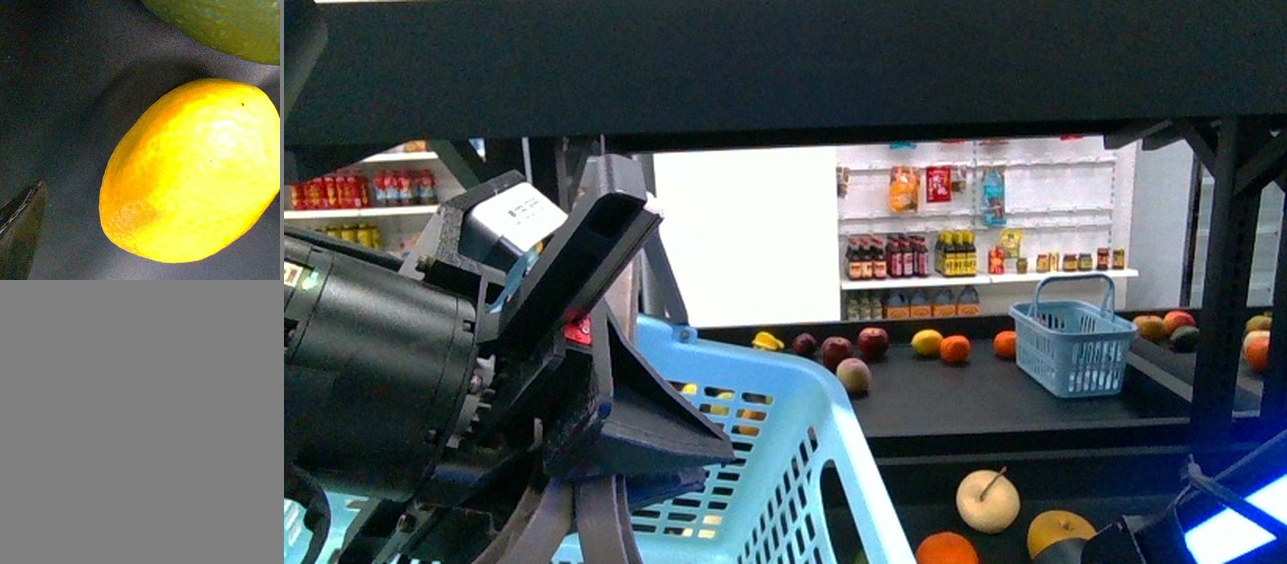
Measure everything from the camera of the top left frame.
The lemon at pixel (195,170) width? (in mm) 76mm.
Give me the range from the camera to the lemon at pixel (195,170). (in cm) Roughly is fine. 9cm.
